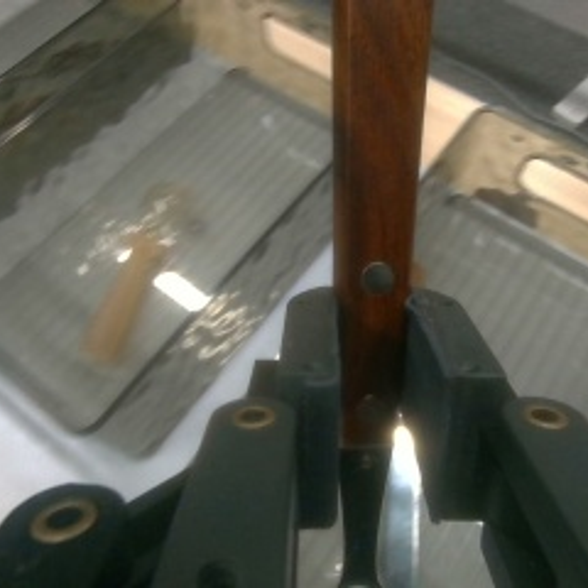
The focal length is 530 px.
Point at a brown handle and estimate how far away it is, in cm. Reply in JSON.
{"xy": [383, 30], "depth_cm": 7.3}
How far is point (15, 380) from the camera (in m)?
0.299
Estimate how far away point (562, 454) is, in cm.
6.0
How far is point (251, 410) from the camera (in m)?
0.067
